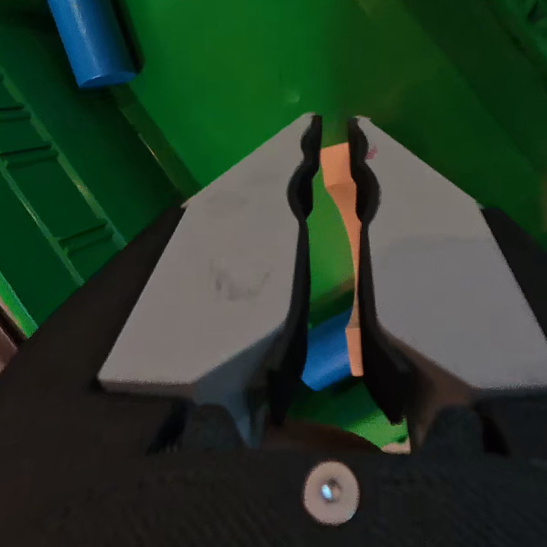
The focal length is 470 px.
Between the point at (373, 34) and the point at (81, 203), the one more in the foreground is the point at (373, 34).
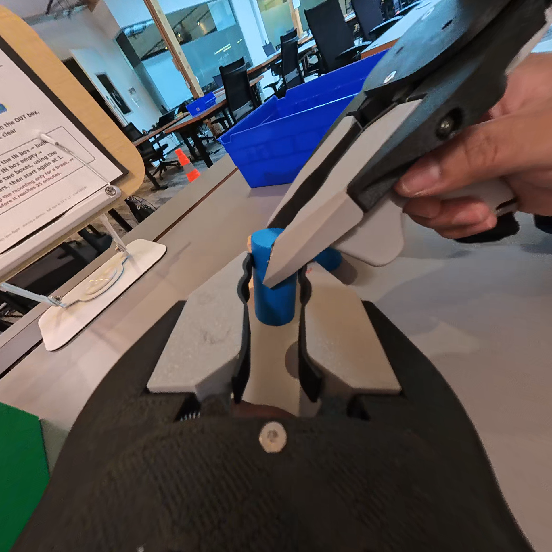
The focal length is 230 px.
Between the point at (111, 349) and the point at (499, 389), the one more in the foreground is the point at (499, 389).
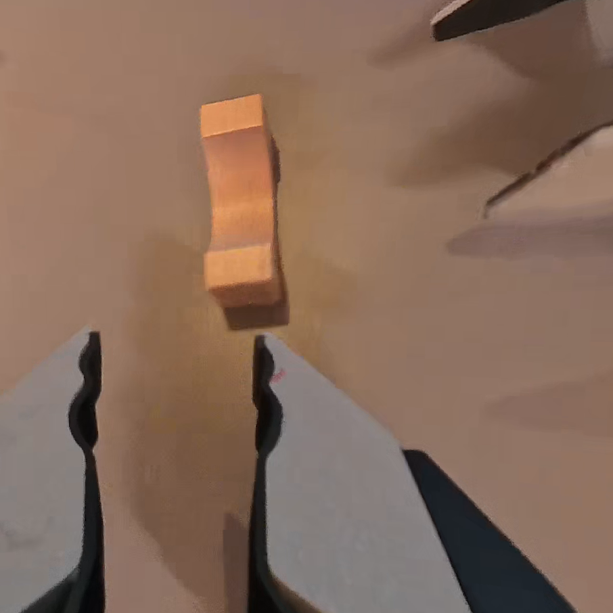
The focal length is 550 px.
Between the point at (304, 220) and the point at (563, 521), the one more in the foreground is the point at (563, 521).
